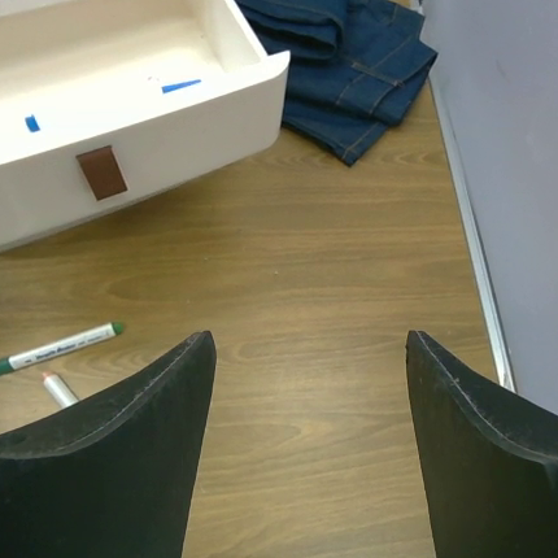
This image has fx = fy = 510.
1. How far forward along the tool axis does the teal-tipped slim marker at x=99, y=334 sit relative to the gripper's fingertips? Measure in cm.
16.9
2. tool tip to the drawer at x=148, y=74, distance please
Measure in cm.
31.4
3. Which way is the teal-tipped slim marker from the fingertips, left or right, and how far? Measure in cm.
left: 19.6
